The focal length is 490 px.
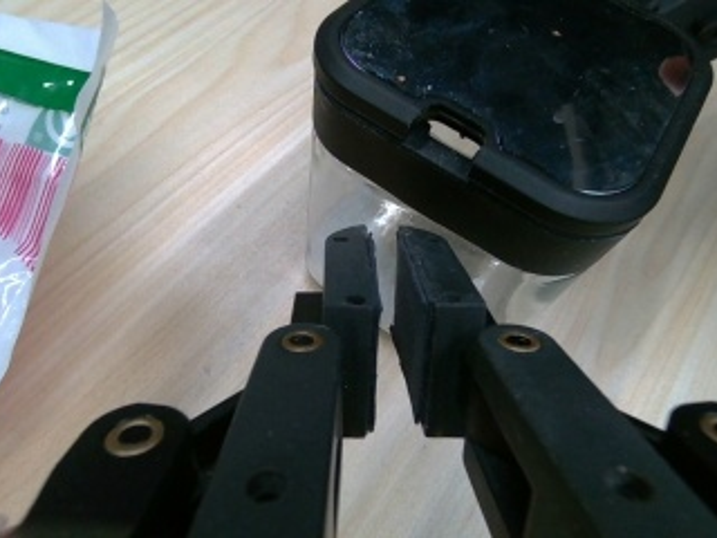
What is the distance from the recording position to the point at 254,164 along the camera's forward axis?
0.190 metres

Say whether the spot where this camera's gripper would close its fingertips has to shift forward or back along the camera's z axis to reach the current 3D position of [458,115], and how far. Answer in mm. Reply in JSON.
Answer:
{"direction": "back", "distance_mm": 21}

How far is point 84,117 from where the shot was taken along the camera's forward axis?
0.365 ft

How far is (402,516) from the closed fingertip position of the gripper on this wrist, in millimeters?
71

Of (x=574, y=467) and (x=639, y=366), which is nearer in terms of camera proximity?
(x=574, y=467)

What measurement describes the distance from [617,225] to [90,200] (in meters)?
0.167

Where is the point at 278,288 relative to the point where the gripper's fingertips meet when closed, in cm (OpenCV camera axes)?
(-3.5, 0.4, 5.3)

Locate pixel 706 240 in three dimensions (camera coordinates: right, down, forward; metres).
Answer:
(0.143, -0.012, 0.201)

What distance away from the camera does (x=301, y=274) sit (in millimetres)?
169

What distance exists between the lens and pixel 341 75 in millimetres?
93

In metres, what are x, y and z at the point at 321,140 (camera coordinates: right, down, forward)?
(-0.008, -0.026, 0.100)

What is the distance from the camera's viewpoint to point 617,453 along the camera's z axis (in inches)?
2.00

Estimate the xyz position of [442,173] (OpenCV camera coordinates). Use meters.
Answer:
(0.016, -0.018, 0.093)

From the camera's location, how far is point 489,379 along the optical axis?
0.067m

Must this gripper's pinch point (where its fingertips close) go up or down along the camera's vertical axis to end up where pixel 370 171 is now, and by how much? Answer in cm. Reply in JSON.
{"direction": "up", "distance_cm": 2.1}

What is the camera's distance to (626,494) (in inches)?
1.85

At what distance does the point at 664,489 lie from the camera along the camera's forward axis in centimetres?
4.7

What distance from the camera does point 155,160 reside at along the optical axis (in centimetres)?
18.5

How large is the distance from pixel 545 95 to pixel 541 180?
0.022m

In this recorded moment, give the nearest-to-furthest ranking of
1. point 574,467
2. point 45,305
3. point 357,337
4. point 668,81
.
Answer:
1. point 574,467
2. point 357,337
3. point 668,81
4. point 45,305

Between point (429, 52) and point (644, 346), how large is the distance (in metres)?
0.134

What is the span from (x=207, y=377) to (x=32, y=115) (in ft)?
0.274

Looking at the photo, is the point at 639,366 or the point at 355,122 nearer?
the point at 355,122

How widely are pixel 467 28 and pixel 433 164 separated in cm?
3.5

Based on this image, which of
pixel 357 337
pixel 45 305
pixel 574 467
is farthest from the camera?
pixel 45 305

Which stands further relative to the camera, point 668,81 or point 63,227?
point 63,227

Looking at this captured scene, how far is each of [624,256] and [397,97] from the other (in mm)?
142
